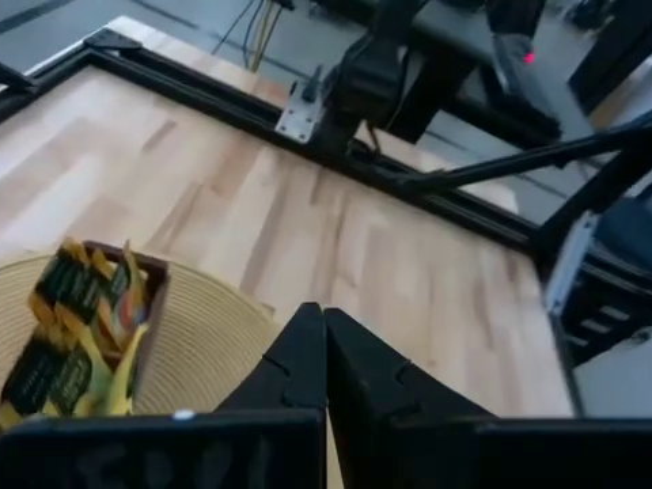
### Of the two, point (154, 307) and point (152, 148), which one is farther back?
point (152, 148)

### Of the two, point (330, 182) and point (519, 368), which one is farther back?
point (330, 182)

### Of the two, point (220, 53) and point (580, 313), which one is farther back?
point (220, 53)

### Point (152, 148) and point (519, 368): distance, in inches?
20.3

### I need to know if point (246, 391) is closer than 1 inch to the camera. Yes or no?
No.

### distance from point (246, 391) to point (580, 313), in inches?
32.4

